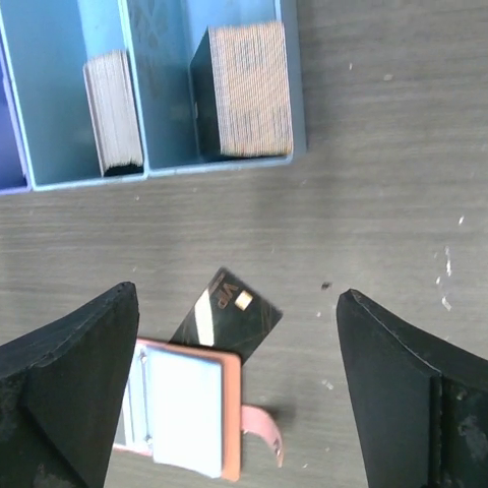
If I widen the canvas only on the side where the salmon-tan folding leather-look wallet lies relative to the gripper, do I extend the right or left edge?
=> Left.
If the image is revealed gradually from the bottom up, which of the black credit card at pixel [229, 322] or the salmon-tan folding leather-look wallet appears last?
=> The black credit card.
